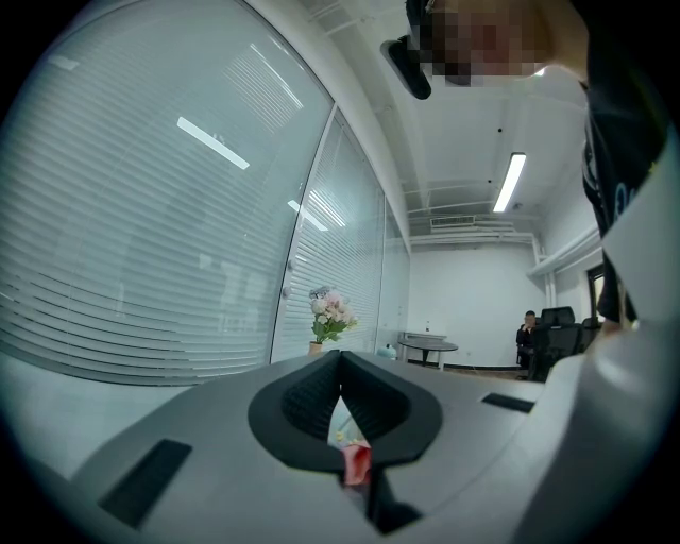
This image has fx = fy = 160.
Operator: Taking 1 m as the threshold, is point [469, 302] beyond it from the camera?
Robot: yes
Operator: closest to cam between point [464, 191] and point [349, 325]?
Robot: point [349, 325]
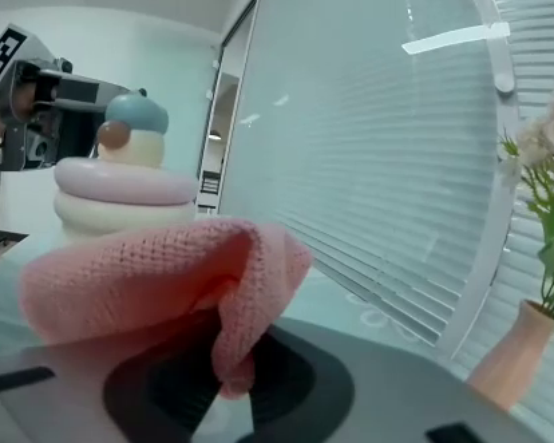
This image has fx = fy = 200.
Operator: Taking 0.02 m as the threshold, is point [75, 212] beyond it from the camera?
Robot: yes
Operator: closest to cam between point [229, 42] and point [230, 317]?
Robot: point [230, 317]
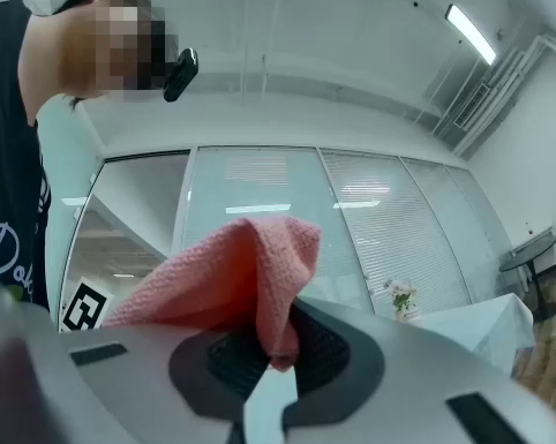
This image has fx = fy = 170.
Operator: Taking 2.6 m as the threshold, is point [264, 188] beyond it from the camera?
Robot: no
Operator: closest to cam between point [260, 122] and point [435, 136]?
Robot: point [260, 122]
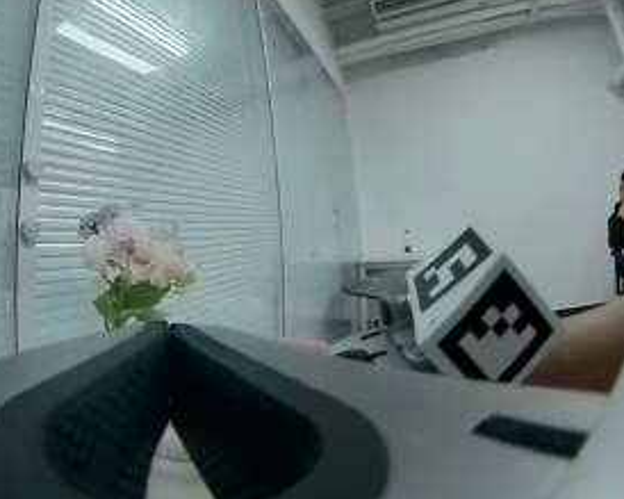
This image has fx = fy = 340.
Operator: Taking 0.16 m as the threshold, is point [470, 233] beyond it from the camera?
Robot: yes
Operator: closest to cam between point [445, 361] and point [21, 103]?
Robot: point [445, 361]
